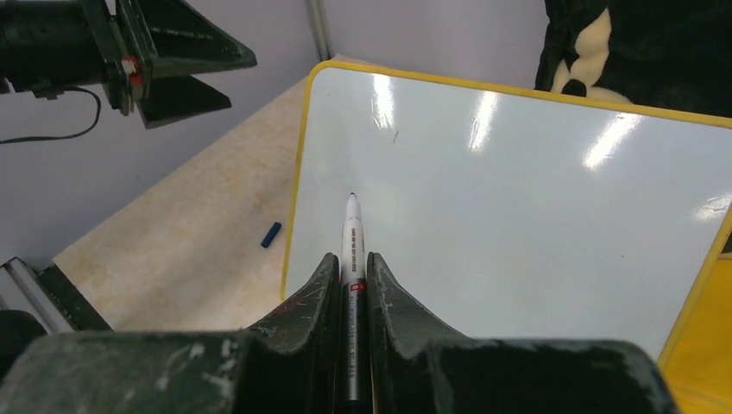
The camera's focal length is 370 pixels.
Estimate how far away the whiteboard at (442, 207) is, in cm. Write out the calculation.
Real span ≈ 34.2 cm
Endpoints: (295, 184), (708, 249)
Span in the image = sqrt((708 - 295)^2 + (249 - 184)^2) = 418 px
Distance = focal length * real span / span in the image = 370 * 34.2 / 418 = 30.3 cm
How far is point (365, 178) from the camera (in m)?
0.36
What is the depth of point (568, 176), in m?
0.28
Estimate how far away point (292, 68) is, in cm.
87.3
